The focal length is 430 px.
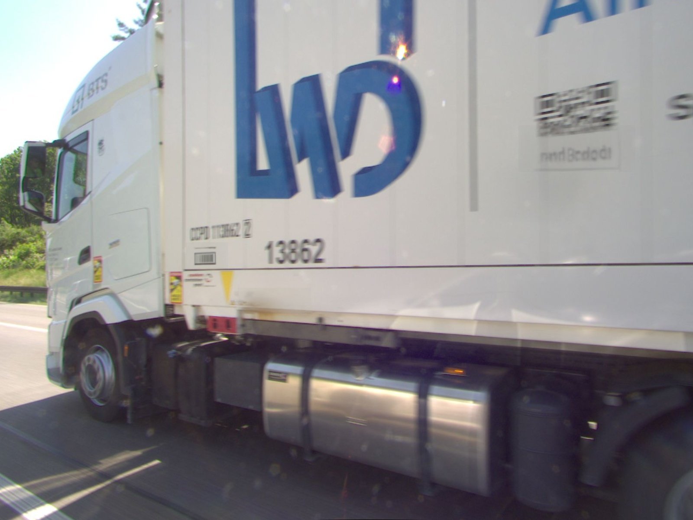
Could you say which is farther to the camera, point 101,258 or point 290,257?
point 101,258

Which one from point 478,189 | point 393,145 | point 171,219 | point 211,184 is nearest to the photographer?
point 478,189

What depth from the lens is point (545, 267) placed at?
1.96 metres

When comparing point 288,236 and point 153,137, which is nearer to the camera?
point 288,236

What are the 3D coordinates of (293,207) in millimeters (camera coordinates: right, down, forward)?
(-347, -334, 2843)

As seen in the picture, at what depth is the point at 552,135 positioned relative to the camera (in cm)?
194

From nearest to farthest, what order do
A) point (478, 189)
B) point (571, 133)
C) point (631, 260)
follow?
point (631, 260) < point (571, 133) < point (478, 189)

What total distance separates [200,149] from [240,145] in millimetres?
568

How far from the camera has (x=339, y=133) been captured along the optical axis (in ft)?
8.60

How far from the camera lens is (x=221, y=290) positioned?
3214 millimetres

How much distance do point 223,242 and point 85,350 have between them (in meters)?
2.34

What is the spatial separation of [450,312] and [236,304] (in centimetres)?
163

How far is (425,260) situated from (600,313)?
860 millimetres

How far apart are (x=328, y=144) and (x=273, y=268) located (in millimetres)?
871

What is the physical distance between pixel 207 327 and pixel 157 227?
95 cm

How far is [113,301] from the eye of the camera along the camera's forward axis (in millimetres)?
4271

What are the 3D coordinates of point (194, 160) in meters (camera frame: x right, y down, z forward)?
(-1.22, -0.77, 3.52)

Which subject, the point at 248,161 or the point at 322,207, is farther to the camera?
the point at 248,161

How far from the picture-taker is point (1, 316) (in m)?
14.5

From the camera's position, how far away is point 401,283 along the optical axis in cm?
237

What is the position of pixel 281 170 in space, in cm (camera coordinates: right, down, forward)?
(-43, -58, 291)

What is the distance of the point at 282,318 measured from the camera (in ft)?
9.44

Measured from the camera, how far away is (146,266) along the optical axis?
385 centimetres
